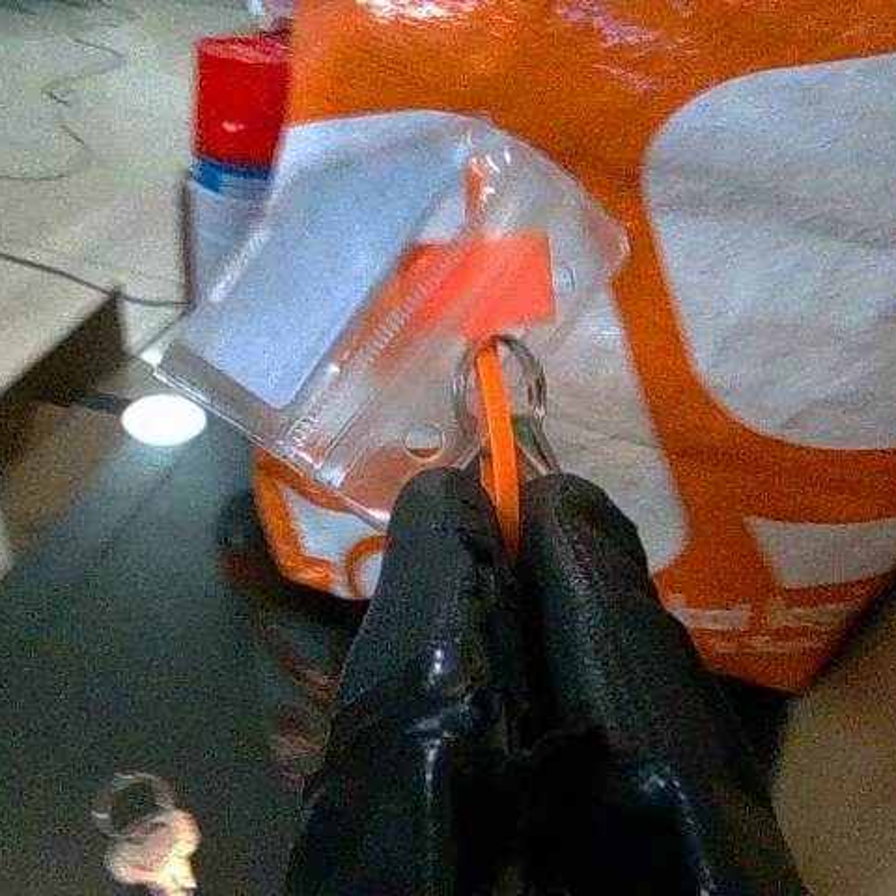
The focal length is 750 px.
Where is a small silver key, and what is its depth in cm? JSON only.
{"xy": [150, 850], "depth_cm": 26.9}
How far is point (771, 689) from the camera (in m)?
0.350
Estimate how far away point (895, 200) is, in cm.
19.7
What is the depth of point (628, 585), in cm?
7.0
